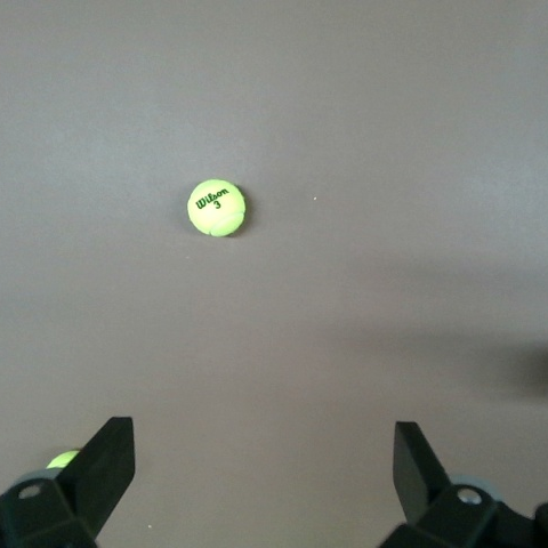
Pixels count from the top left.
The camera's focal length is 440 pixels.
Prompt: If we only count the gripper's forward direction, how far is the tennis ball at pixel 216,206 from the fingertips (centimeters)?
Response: 36.0

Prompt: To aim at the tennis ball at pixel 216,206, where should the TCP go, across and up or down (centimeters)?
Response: left: 7.8 and up: 11.5

